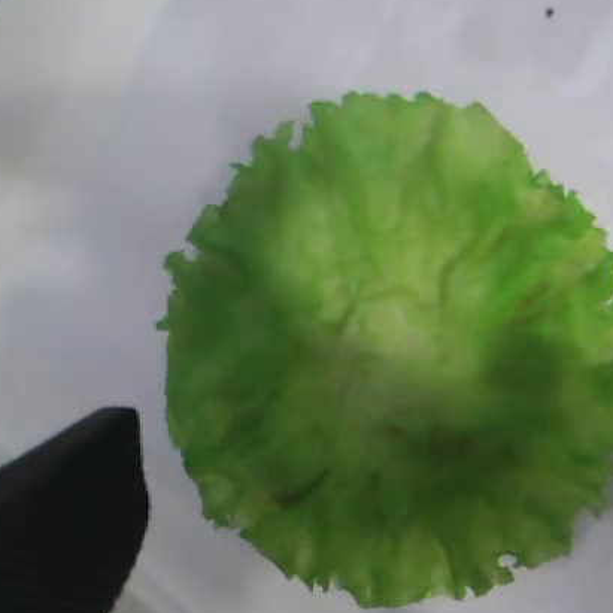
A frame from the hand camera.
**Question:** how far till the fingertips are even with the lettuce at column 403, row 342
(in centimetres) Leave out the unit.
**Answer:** 4.8

